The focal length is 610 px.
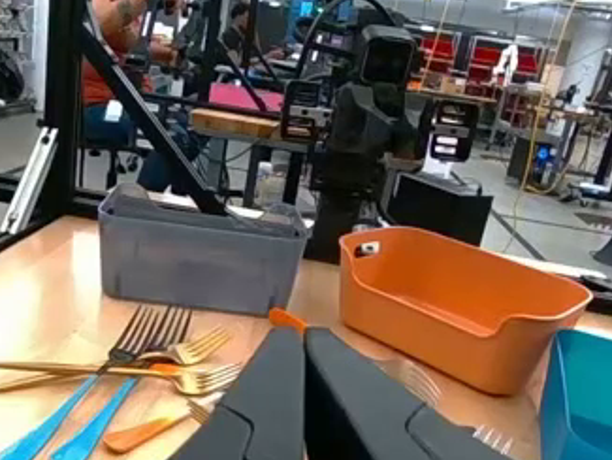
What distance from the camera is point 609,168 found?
4493 mm

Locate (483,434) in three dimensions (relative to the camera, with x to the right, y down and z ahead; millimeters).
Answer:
(127, 149, 455)

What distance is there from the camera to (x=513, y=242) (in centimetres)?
372.9

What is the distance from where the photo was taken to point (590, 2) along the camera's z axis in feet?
14.114

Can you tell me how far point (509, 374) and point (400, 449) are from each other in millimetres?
473

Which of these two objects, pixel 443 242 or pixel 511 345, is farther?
pixel 443 242

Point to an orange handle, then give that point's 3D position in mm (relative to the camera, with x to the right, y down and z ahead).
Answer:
[142,432], at (-103, 127, 371)

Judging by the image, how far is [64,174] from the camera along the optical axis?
76.7 cm

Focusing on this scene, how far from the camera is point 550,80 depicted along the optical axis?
14.318 feet

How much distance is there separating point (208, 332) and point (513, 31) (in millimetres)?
4334

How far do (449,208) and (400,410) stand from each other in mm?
2751

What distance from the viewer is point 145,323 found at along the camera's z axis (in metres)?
0.515

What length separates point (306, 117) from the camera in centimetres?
60.0

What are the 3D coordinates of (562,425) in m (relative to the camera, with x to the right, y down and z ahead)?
(0.152, 0.117, 0.379)

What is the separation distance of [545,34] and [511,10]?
28.4cm

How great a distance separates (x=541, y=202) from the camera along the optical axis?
179.72 inches

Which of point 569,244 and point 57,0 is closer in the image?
point 57,0

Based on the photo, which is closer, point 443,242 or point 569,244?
point 443,242
